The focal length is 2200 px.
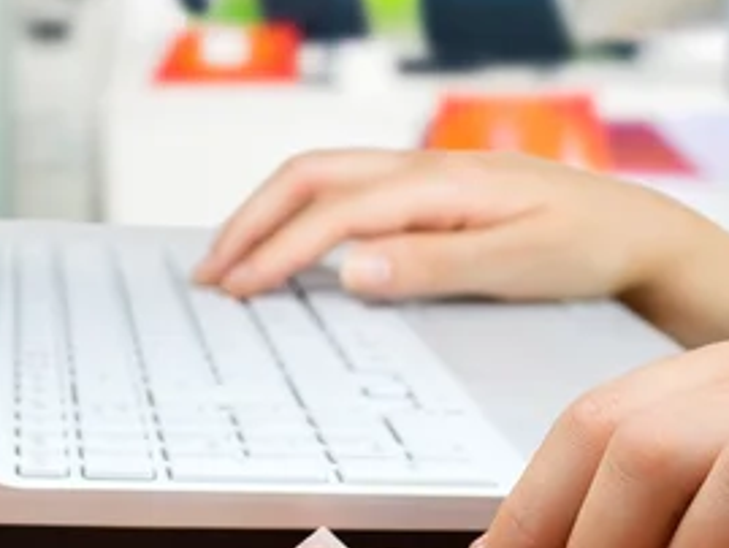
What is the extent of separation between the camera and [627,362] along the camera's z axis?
2.62ft

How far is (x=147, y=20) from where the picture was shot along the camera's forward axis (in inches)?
176

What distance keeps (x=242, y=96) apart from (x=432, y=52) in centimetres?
64

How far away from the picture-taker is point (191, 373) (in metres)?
0.73

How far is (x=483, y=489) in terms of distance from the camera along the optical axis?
57cm

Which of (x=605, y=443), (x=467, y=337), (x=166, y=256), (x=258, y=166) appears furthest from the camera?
(x=258, y=166)

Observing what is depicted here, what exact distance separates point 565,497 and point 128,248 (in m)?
0.59

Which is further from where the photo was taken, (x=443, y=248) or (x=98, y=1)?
(x=98, y=1)

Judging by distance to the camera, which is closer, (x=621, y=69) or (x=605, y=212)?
(x=605, y=212)

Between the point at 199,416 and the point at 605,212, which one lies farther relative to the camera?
the point at 605,212

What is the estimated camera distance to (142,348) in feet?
2.55

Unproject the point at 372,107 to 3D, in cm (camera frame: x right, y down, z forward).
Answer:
(2, -31, 405)

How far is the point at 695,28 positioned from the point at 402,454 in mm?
3673

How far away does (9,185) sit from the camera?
4.33 meters

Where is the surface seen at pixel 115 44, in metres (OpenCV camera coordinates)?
(-0.51, -0.47, 4.48)

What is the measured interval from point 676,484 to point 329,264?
540mm

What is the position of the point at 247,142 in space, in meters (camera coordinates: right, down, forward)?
(-0.20, -0.23, 3.84)

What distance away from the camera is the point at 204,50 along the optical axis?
14.2 ft

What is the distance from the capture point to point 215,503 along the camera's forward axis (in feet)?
1.84

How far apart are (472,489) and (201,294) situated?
1.24ft

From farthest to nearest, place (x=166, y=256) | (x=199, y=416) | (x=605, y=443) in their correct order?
(x=166, y=256), (x=199, y=416), (x=605, y=443)

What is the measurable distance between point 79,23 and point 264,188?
3607 millimetres

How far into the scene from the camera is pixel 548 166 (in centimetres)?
99
